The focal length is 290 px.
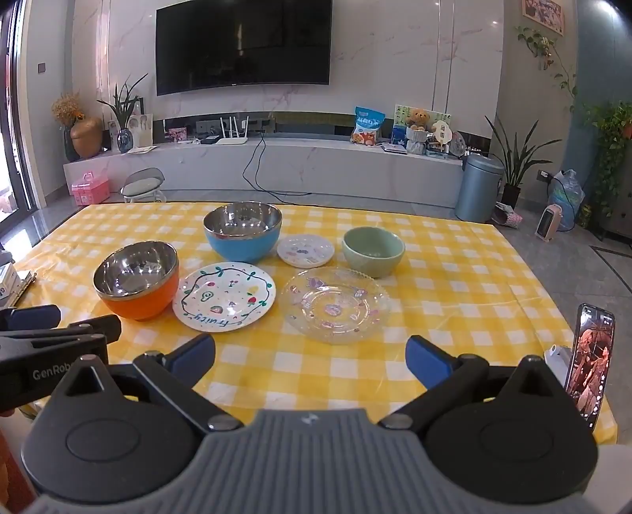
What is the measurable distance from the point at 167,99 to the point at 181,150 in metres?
0.472

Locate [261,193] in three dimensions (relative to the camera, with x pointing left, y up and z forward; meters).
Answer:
(0.303, 0.434, 1.728)

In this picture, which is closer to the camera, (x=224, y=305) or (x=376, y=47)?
(x=224, y=305)

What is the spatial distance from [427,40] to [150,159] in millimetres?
1936

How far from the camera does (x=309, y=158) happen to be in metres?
1.630

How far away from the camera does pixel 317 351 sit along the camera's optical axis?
330 millimetres

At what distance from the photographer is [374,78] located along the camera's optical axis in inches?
59.56

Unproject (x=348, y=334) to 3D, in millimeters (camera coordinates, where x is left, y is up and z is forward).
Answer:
(-45, -83, 353)

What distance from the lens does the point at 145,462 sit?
0.039m

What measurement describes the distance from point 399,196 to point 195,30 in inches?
66.25

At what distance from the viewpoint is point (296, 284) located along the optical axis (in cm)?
42.9

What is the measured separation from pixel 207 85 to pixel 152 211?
1377mm

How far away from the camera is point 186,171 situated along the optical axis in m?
1.714

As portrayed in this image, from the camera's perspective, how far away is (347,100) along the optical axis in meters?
1.620

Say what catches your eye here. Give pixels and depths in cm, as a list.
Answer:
- checked worktop (454, 285): 43.7 cm

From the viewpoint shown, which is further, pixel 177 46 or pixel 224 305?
pixel 177 46

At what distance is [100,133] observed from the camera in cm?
169.5

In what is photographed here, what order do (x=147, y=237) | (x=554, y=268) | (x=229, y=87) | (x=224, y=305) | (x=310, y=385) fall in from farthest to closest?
(x=229, y=87) → (x=554, y=268) → (x=147, y=237) → (x=224, y=305) → (x=310, y=385)
